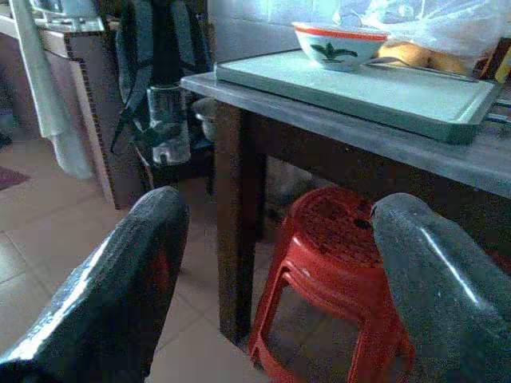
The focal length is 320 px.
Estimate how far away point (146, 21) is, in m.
0.940
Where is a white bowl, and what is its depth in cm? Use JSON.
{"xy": [339, 45], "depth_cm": 46.5}
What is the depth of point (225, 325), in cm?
85.9
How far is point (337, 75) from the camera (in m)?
0.473
